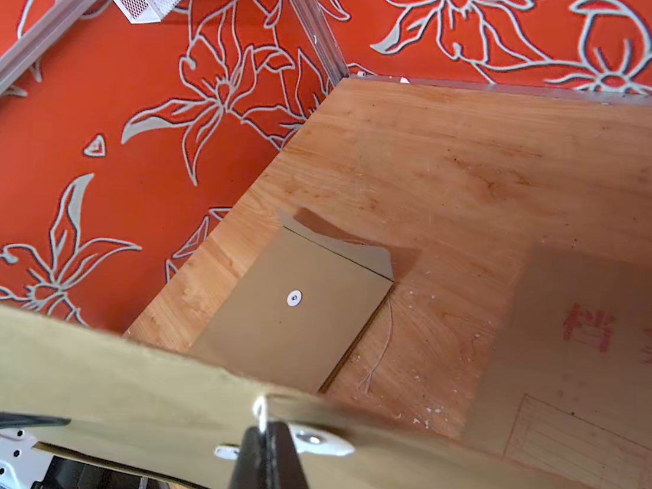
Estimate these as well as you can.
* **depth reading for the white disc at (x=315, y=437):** 11.2 cm
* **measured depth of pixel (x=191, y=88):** 70.6 cm
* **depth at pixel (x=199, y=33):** 68.2 cm
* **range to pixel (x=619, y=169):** 48.7 cm
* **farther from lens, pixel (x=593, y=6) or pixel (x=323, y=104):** pixel (x=323, y=104)
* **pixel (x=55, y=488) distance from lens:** 41.7 cm
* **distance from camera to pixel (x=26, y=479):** 40.0 cm
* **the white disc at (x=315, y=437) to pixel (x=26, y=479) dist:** 47.1 cm
